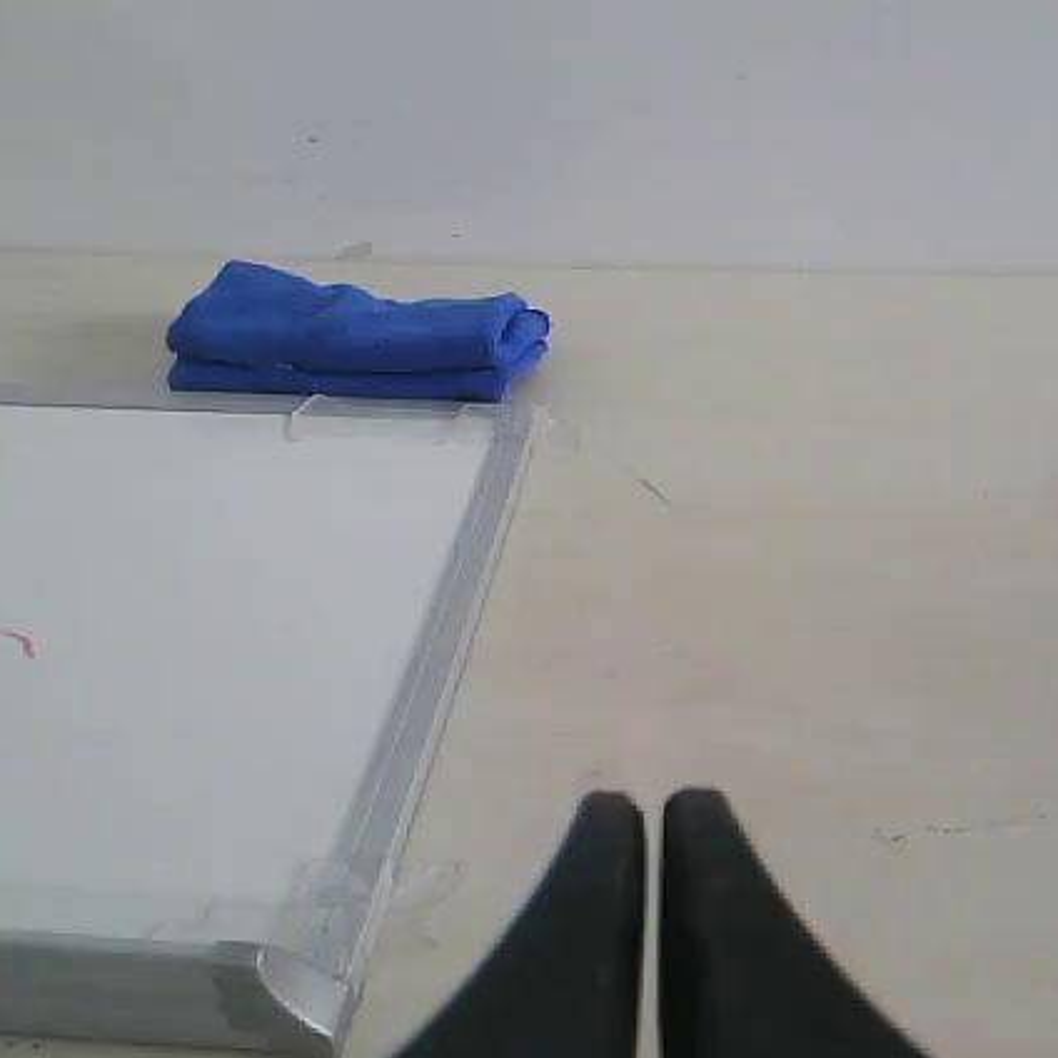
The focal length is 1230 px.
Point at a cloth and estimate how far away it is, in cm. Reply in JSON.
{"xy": [363, 335], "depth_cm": 53.4}
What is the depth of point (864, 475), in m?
0.496
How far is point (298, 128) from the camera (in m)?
0.638
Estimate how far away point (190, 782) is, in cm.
36.0
